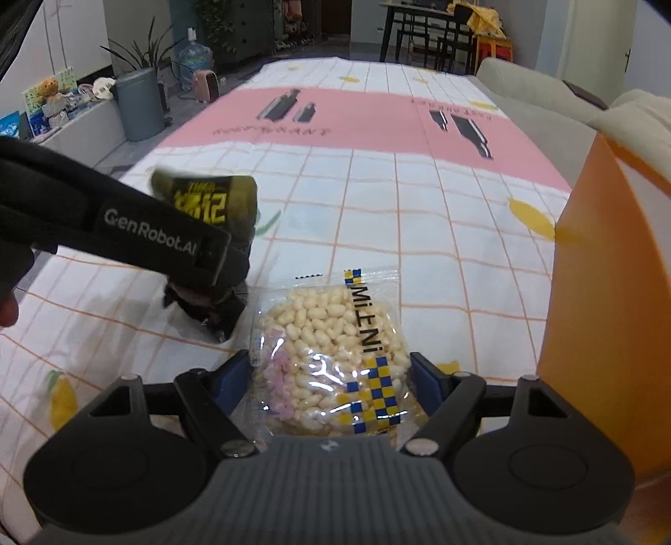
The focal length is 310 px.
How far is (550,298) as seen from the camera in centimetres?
20.0

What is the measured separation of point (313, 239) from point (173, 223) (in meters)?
0.163

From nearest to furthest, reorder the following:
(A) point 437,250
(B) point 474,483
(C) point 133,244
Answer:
1. (B) point 474,483
2. (C) point 133,244
3. (A) point 437,250

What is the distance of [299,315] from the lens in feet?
0.439

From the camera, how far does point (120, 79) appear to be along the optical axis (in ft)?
3.727

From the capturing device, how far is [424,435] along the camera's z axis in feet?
0.198

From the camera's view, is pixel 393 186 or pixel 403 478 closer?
pixel 403 478

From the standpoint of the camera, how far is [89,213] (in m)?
0.053

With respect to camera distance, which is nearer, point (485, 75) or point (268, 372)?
point (268, 372)

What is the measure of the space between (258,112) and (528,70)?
3.218 ft

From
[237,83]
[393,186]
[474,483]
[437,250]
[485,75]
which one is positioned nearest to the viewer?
[474,483]

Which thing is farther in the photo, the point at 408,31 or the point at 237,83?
the point at 408,31

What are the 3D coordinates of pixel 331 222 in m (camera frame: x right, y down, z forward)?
(-0.001, -0.049, 0.249)

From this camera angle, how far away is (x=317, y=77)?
0.604 metres

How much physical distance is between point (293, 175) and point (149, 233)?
9.71 inches

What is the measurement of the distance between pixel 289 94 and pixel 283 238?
0.412 m

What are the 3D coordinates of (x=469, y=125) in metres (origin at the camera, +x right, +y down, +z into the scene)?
(0.224, -0.258, 0.431)

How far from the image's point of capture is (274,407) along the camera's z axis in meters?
0.113

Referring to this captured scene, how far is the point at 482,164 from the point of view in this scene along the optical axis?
0.336m

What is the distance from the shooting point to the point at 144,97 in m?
1.236

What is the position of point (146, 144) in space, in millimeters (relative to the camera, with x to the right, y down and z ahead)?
(-997, -744, 1343)

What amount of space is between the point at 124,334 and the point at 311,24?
5.903m

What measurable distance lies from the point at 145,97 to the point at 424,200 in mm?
1730
